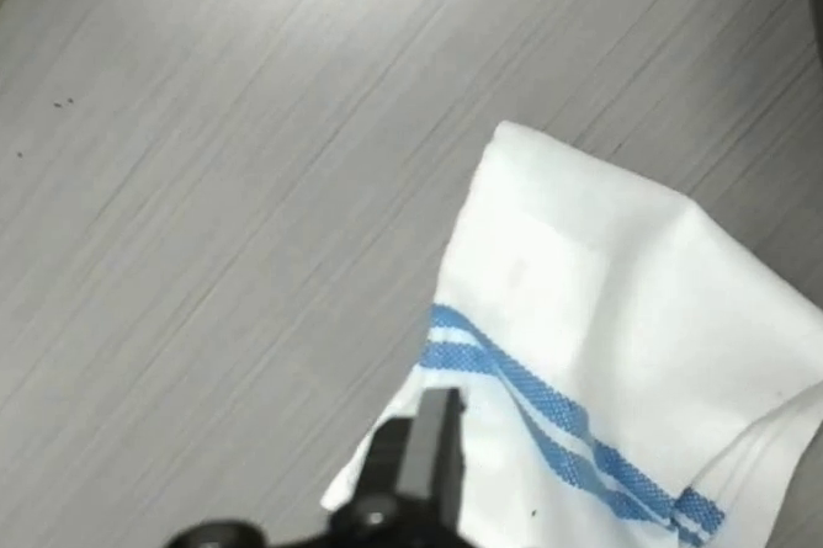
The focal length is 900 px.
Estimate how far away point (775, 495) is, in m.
0.34
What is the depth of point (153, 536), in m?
0.35
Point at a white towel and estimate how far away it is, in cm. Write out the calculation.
Position in the image: (652, 371)
Edge pixels: (432, 307), (793, 469)
Apparent span = sqrt((793 - 432)**2 + (469 - 307)**2) = 396 px
Real span ~ 14.8 cm
Depth = focal length * real span / apparent span = 900 * 14.8 / 396 = 33.6 cm
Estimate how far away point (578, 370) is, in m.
0.33
